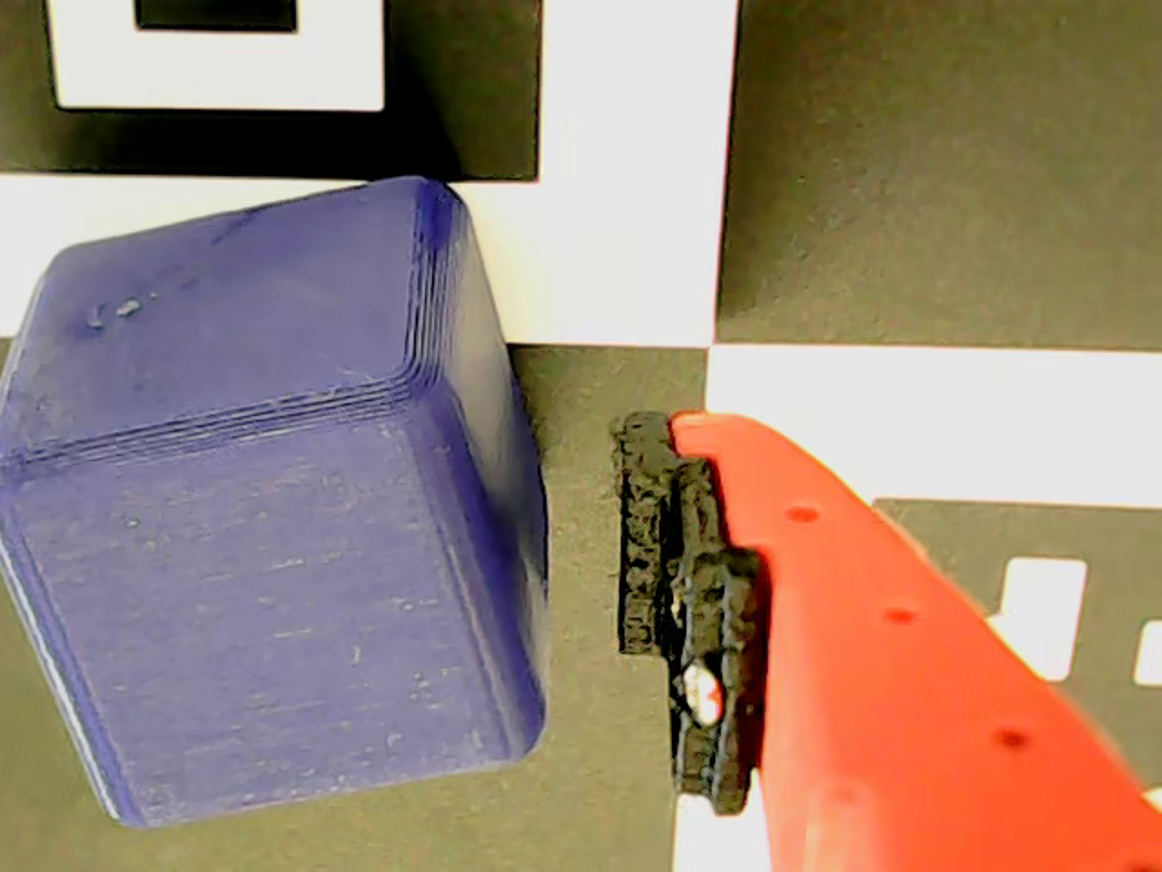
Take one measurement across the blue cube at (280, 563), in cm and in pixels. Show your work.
True size: about 3.8 cm
Endpoints: (210, 219), (328, 792)
Apparent size = sqrt((328 - 210)^2 + (792 - 219)^2) = 585 px
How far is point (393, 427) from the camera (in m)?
0.06
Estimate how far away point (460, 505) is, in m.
0.07
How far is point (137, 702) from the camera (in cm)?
6.8
